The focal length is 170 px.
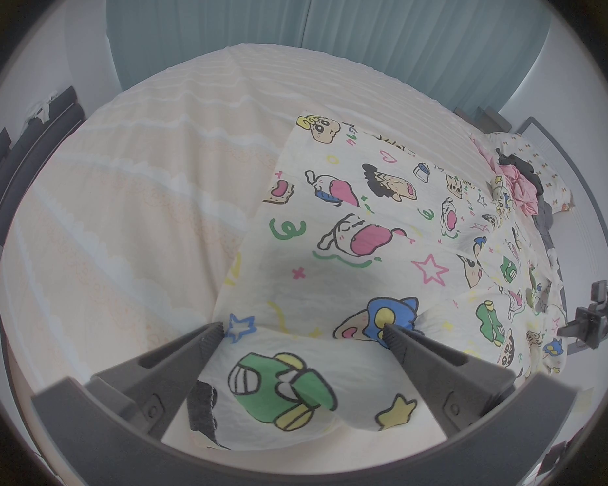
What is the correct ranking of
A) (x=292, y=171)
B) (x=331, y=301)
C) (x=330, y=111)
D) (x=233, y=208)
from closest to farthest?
1. (x=331, y=301)
2. (x=233, y=208)
3. (x=292, y=171)
4. (x=330, y=111)

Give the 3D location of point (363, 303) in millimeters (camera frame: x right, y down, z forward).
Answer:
(35, 35, 93)

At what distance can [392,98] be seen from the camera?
35.7 centimetres

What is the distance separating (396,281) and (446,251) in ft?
0.206

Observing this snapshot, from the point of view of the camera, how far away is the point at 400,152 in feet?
0.605

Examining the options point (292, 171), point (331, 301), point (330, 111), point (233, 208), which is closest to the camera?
point (331, 301)

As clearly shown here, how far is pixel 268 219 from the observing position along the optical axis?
11.2cm

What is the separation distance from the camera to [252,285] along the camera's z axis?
0.093 metres

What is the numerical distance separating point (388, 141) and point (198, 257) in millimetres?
239

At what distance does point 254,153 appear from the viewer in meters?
0.139

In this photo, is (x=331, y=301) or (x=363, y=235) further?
(x=363, y=235)

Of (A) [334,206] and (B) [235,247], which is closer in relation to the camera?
(B) [235,247]

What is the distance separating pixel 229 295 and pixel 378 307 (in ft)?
0.283

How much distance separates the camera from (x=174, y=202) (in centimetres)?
10.6

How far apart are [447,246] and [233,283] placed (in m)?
0.183

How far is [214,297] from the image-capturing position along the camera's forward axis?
87 mm

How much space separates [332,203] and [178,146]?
16.2 cm

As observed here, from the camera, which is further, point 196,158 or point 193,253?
point 196,158

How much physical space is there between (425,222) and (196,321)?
196 millimetres

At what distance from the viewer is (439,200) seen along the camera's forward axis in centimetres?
16.8

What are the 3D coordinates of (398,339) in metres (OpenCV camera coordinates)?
(0.048, 0.048, 0.072)

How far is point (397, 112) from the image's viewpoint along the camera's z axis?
11.62 inches

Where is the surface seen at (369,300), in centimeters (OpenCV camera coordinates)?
(3.9, 3.4, 9.4)
